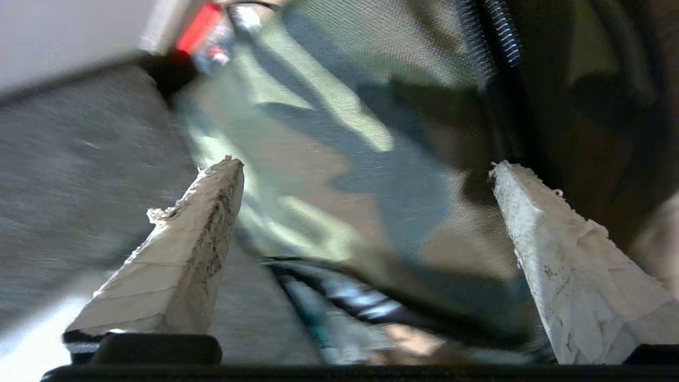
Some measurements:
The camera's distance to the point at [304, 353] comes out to 74.1 centimetres.
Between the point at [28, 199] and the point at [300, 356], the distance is 55.4 centimetres.
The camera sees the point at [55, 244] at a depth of 48.4 centimetres.
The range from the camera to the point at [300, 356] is 73.3 centimetres.
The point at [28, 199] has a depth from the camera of 46.9 centimetres.
